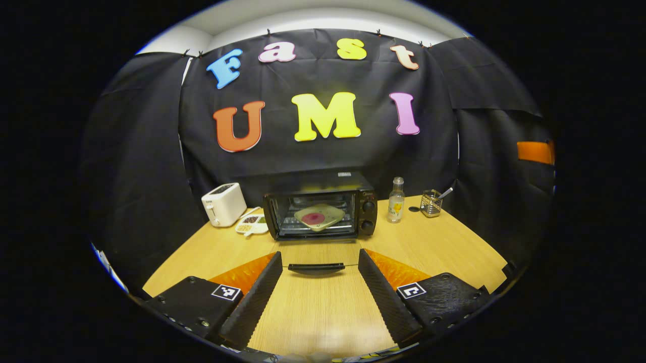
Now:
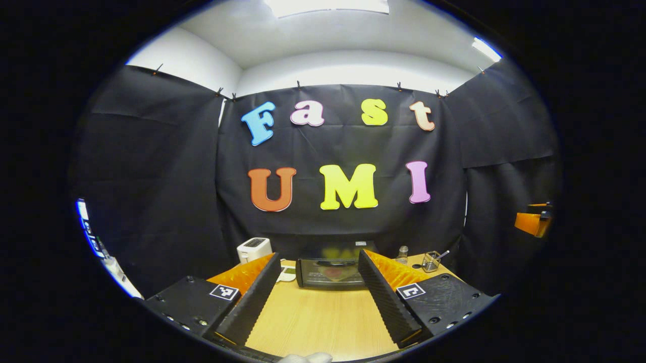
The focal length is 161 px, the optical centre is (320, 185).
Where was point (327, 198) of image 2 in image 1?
[301, 128]
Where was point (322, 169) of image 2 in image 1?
[294, 99]
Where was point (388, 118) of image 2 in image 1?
[367, 54]
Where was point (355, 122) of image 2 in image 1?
[330, 56]
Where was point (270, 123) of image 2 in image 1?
[237, 65]
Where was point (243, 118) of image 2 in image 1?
[208, 67]
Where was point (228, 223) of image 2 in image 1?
[196, 173]
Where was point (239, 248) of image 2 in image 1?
[204, 198]
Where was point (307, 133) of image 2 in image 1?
[277, 69]
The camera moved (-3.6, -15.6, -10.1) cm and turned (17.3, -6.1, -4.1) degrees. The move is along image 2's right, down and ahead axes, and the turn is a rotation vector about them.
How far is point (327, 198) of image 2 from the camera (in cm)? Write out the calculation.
Match in image 1: (301, 128)
Lens distortion: too large to triangulate
Estimated depth ~ 89.2 cm
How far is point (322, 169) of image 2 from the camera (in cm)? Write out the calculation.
Match in image 1: (294, 99)
Lens distortion: too large to triangulate
Estimated depth ~ 91.2 cm
